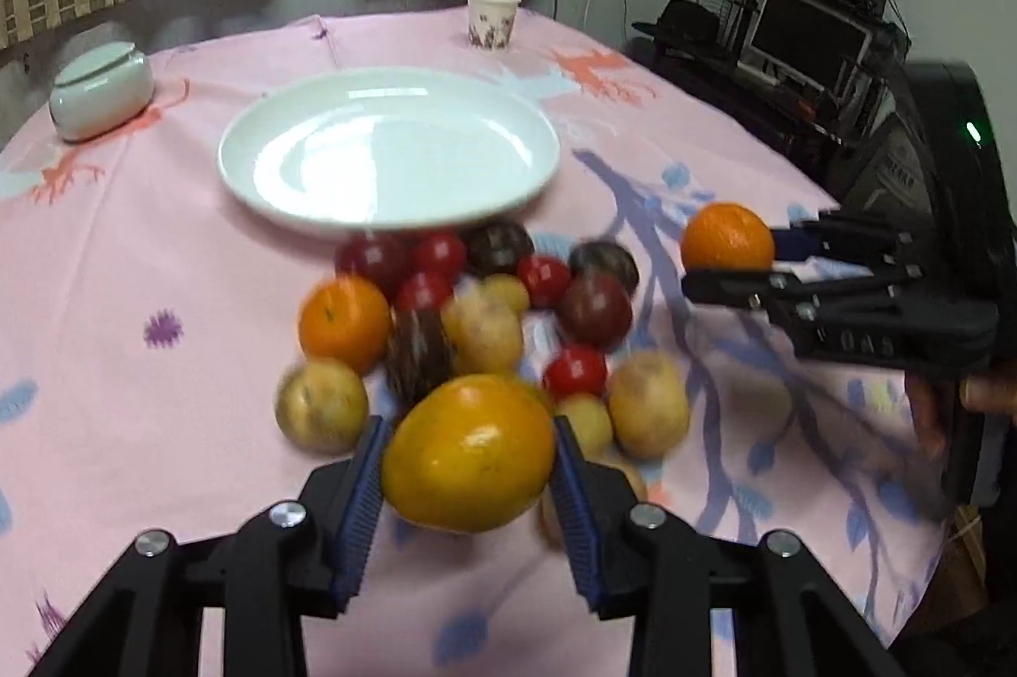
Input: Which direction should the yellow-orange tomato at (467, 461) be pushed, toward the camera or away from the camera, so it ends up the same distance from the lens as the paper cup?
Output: Away from the camera.
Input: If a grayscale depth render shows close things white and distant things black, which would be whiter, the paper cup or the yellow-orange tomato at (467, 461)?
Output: The yellow-orange tomato.
